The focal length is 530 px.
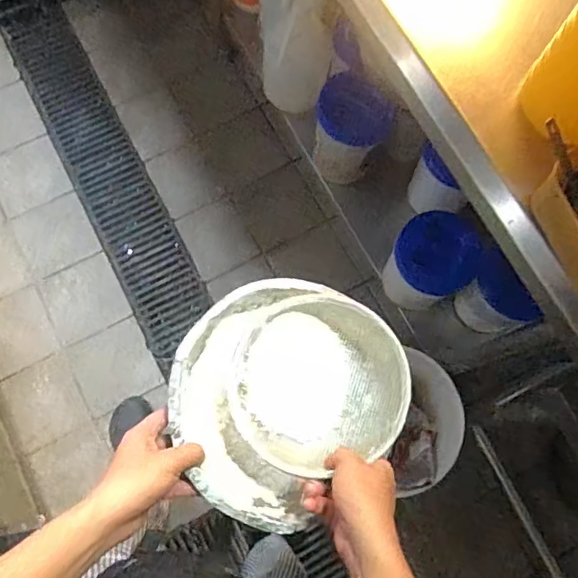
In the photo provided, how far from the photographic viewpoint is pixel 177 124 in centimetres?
160.8

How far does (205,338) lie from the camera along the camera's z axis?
0.632 metres

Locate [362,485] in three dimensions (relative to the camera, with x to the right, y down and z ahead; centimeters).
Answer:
(6.9, 18.4, 49.6)

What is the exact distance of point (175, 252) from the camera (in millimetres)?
1535

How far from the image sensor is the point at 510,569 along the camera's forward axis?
1.287 m

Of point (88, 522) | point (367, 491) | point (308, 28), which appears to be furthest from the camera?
point (308, 28)

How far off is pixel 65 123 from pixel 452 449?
1.430 meters

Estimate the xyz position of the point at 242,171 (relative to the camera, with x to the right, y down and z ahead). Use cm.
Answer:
(-13.6, -34.2, 154.5)

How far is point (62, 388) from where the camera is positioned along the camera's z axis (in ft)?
4.634

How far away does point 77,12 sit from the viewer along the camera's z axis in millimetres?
1724

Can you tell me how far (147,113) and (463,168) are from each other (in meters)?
1.240

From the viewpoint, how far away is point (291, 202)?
1.511 meters

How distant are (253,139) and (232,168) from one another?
0.335 feet

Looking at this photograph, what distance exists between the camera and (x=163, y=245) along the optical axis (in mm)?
1540

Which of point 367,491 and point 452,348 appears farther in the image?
point 452,348

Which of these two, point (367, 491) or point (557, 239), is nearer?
point (367, 491)

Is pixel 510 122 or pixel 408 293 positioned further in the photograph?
pixel 408 293

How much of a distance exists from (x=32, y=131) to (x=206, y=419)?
4.497ft

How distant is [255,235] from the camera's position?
151.4cm

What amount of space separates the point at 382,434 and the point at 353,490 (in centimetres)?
9.2

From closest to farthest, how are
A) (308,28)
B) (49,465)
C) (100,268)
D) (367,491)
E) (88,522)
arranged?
(88,522) → (367,491) → (308,28) → (49,465) → (100,268)

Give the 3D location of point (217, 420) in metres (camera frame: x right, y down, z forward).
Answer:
(-0.084, 0.155, 0.627)

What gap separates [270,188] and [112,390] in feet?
2.314
